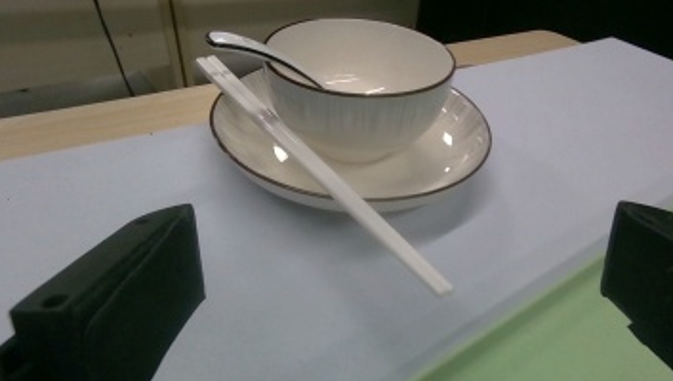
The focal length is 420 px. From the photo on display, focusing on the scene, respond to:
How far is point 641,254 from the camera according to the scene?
2.79 inches

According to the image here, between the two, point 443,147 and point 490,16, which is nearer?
point 443,147

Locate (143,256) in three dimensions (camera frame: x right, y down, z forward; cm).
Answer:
(-3.3, 1.1, 7.3)

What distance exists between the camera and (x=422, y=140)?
294mm

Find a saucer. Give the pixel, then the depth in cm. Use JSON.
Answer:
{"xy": [452, 149], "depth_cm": 27.7}

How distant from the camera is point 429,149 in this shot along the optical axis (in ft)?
0.935

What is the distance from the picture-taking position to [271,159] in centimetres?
26.9

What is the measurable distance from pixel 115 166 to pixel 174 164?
0.034m

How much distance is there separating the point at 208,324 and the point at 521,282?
15.8 centimetres

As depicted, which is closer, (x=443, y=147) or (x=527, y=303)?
(x=527, y=303)

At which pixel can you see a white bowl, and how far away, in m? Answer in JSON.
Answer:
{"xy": [361, 84], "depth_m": 0.291}

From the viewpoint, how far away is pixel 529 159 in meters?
0.304

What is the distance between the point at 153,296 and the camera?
0.244 ft

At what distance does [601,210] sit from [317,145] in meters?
0.193

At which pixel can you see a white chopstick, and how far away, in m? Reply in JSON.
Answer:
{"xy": [325, 168], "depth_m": 0.217}

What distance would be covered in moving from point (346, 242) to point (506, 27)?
1422 millimetres

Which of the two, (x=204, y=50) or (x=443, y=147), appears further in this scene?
(x=204, y=50)

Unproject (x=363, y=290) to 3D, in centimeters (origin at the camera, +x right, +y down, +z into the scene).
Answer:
(1.4, 5.0, 20.5)

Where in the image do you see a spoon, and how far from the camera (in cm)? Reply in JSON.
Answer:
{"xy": [243, 46], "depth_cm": 21.4}

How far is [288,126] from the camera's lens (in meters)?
0.240

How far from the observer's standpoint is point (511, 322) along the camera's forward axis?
17.9 centimetres
